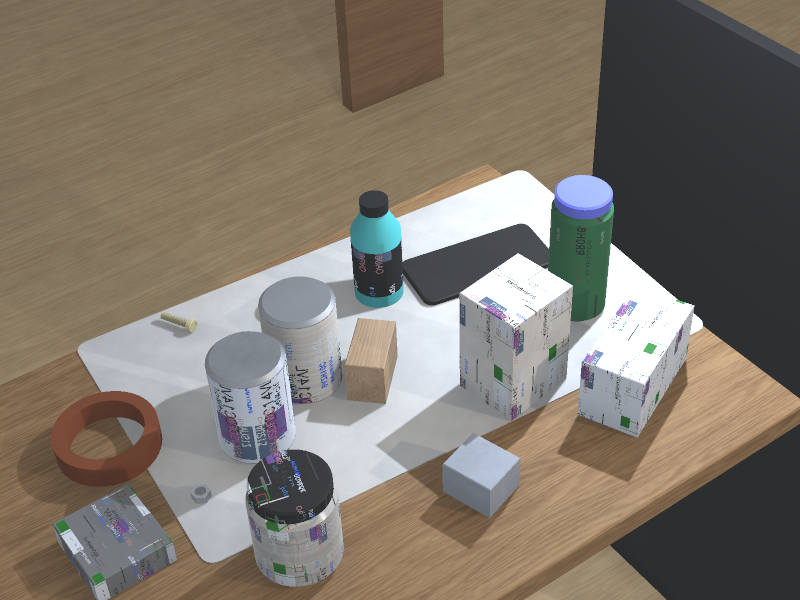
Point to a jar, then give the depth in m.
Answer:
[294, 517], 1.057 m

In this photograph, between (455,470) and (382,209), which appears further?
(382,209)

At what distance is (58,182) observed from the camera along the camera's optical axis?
293.3cm

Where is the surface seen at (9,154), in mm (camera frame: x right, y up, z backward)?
(-912, 340, -3023)

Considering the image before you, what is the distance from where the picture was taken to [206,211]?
283.3 cm

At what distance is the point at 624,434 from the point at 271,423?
33.7 centimetres

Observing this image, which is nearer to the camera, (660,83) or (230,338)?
(230,338)

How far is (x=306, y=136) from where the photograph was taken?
303.5cm

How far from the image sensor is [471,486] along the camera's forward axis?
1160 mm

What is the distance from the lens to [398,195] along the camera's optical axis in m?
2.851

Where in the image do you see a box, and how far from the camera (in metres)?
[114, 542], 1.130 metres

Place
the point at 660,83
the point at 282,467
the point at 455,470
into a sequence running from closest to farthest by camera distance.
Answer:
1. the point at 282,467
2. the point at 455,470
3. the point at 660,83

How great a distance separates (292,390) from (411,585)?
246 mm

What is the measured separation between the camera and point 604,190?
1277mm

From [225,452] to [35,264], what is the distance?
1617 mm

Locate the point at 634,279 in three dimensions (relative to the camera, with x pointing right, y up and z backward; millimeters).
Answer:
(255, 22, -1406)

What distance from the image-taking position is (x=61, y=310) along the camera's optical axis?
8.547ft

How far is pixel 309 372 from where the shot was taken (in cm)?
125.1

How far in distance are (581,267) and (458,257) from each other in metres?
0.176
